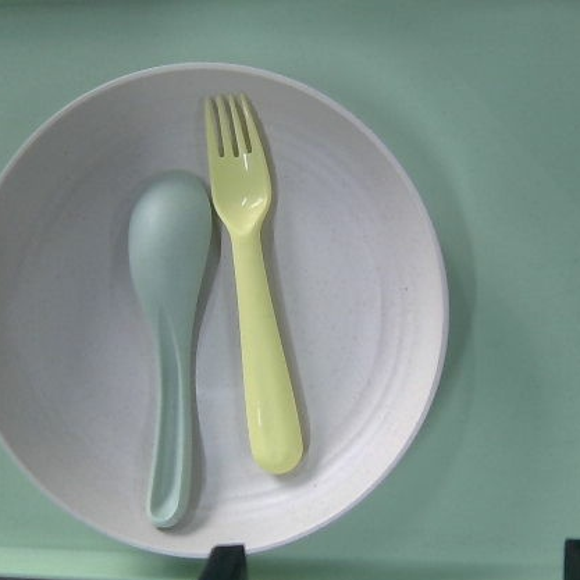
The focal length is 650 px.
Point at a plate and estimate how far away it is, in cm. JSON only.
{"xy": [60, 347], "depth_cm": 27.9}
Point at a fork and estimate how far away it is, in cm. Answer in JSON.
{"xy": [235, 152], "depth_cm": 27.4}
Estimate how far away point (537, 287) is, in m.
0.278
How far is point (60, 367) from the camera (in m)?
0.279
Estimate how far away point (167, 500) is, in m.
0.277
